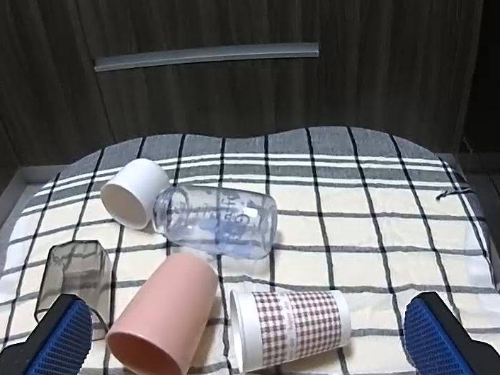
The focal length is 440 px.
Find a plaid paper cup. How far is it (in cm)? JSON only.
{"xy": [290, 327], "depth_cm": 32.6}
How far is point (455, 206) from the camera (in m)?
0.482
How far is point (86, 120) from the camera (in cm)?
119.7
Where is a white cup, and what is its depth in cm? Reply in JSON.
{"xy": [135, 192], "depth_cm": 46.9}
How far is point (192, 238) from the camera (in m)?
0.448
